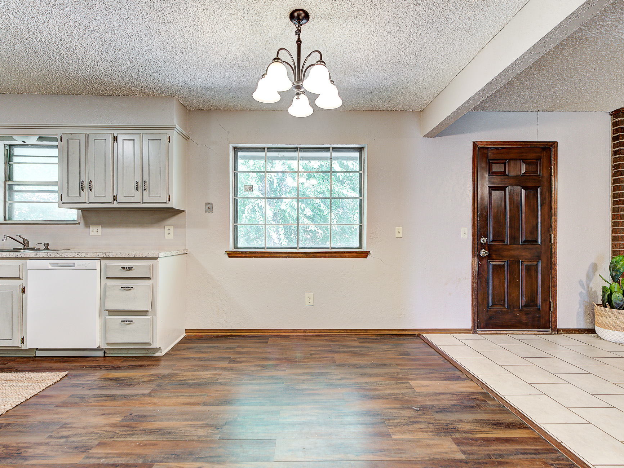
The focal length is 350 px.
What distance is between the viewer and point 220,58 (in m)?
2.52

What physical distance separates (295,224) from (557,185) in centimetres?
270

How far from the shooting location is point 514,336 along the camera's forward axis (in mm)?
3541

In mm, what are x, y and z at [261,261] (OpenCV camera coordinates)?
(-520, 277, 3574)

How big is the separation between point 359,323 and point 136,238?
2.40 meters

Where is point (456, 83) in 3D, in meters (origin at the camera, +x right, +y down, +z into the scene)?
(1.15, -1.20, 2.85)

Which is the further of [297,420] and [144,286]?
[144,286]

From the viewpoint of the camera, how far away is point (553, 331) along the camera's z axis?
3661 mm

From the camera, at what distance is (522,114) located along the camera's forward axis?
369cm

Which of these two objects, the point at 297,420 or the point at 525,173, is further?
the point at 525,173

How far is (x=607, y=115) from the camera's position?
373 centimetres

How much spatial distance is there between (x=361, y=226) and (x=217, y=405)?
2.25m

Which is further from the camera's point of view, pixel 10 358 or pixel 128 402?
pixel 10 358

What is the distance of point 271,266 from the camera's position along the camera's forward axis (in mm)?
3578

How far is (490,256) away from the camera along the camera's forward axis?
367cm

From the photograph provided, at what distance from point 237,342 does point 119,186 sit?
180 cm

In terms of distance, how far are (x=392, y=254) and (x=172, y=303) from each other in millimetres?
2188

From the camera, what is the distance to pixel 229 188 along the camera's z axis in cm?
356

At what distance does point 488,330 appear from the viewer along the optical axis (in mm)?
3653

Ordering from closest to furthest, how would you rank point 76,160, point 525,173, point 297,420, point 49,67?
point 297,420
point 49,67
point 76,160
point 525,173

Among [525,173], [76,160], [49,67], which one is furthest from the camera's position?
[525,173]

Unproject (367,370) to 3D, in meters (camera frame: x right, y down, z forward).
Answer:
(0.41, 1.01, 2.61)

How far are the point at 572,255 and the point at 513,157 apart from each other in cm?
116
